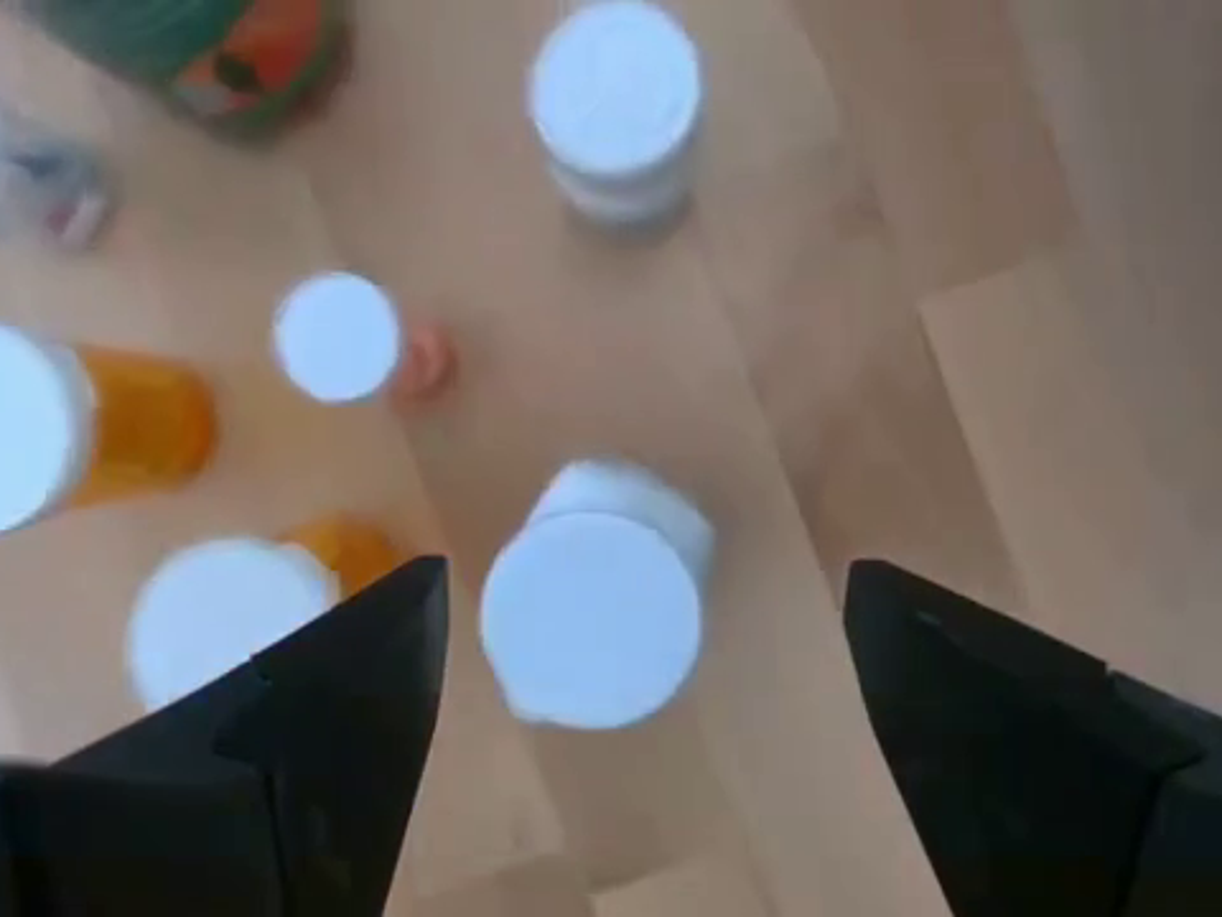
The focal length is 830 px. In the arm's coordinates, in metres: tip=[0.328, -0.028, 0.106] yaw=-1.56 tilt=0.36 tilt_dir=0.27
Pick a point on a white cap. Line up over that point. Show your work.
White cap: at (591, 615)
Where the gripper would land: (654, 567)
Offset right in the image ≈ -0.011 m
Offset up in the image ≈ -0.008 m
Image right, in the arm's axes = (cos(yaw), sin(yaw)) = (cos(-1.56), sin(-1.56)) = (0.011, -1.000)
Image up, in the arm's axes = (-sin(yaw), cos(yaw)) = (1.000, 0.011)
Move = offset right × image right + offset up × image up = -0.011 × (0.011, -1.000) + (-0.008) × (1.000, 0.011) = (-0.008, 0.011) m
New position = tip + move = (0.328, -0.028) + (-0.008, 0.011) = (0.320, -0.017) m
Length of the move = √((-0.008)² + 0.011²) = 0.014 m
Lined up before the move (within 0.02 m)? 0.014 < 0.02, so yes
